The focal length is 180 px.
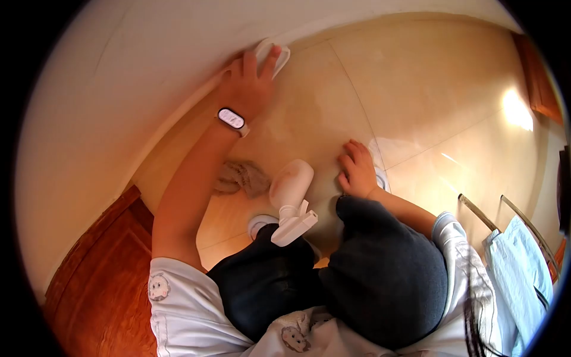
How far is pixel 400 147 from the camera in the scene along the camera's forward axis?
41.2 centimetres

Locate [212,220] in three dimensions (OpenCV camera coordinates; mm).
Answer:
(-401, 148, 825)

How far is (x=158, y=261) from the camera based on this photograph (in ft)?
0.506

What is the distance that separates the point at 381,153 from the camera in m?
0.420

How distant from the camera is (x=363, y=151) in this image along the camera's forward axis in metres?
0.387

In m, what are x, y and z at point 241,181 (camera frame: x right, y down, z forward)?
(-0.124, -0.022, 0.417)

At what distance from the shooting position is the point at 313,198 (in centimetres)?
48.9

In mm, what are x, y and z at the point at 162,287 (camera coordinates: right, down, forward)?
(-141, 105, 137)

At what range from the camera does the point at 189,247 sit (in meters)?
0.206

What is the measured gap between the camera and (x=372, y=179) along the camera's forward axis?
15.30 inches

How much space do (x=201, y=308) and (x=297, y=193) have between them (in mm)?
258

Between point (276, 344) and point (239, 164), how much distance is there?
1.240 ft

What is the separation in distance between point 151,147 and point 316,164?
0.409m

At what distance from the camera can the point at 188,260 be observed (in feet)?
0.638

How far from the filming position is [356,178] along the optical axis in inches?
14.98
